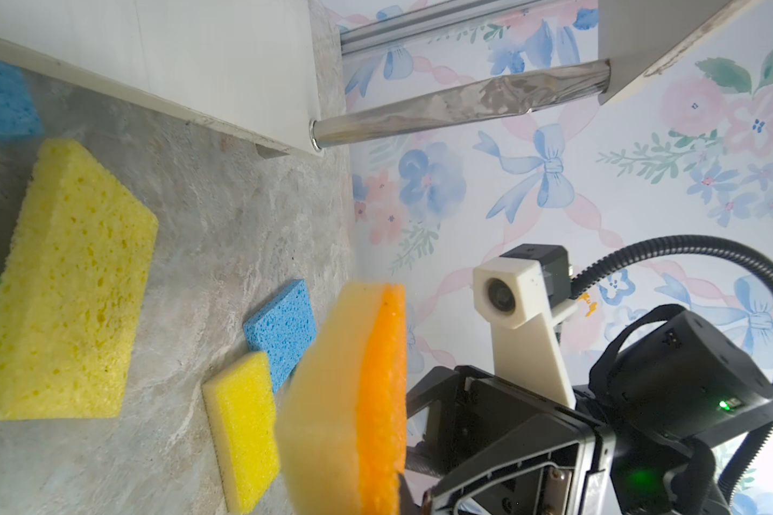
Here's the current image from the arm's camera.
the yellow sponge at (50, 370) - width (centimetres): 7.2
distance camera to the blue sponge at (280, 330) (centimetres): 39.3
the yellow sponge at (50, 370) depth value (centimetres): 16.3
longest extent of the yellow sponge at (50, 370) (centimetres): 11.9
